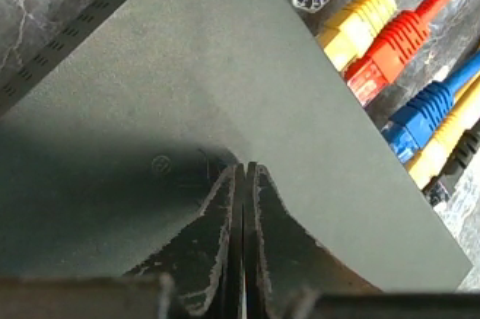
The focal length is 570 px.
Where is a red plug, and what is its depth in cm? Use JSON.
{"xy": [399, 41], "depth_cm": 17.6}
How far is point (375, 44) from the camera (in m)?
0.18
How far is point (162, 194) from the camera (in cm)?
14.1
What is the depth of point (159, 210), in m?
0.14
